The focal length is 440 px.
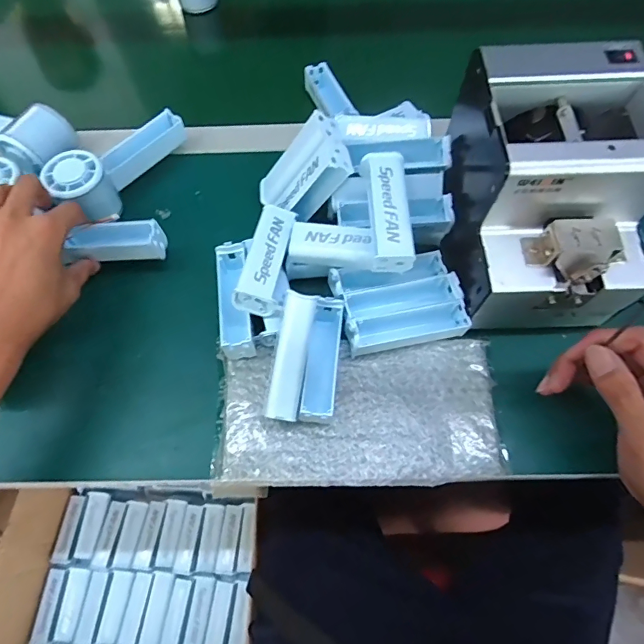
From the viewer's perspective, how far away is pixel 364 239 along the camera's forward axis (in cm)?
37.3

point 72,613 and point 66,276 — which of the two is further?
point 72,613

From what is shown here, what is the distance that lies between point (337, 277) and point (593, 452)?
24.9cm

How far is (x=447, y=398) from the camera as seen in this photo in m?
0.372

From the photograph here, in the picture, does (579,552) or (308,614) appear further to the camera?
(579,552)

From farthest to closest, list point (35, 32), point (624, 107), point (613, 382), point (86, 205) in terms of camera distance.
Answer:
point (35, 32) → point (86, 205) → point (624, 107) → point (613, 382)

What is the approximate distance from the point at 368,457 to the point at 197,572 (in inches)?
20.20

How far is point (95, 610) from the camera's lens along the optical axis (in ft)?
2.249

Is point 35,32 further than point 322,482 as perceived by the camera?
Yes

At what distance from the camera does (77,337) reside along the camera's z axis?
409 millimetres

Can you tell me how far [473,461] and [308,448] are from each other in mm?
131

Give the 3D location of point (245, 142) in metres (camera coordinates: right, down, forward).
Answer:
(-0.088, -0.207, 0.502)

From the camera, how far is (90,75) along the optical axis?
55.05 inches

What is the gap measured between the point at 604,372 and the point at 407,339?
14.7 centimetres

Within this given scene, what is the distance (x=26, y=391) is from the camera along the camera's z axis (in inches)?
14.98

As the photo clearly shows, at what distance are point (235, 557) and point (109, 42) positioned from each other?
4.925ft

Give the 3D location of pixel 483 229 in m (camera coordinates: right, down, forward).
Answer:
(0.125, -0.072, 0.343)

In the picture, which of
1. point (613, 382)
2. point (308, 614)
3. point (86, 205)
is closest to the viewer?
point (613, 382)

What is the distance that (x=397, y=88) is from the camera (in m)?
1.036

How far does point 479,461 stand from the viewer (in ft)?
1.155

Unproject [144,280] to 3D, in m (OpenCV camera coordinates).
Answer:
(-0.177, -0.041, 0.433)

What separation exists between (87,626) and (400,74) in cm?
122.0

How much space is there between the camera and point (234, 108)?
50.81 inches
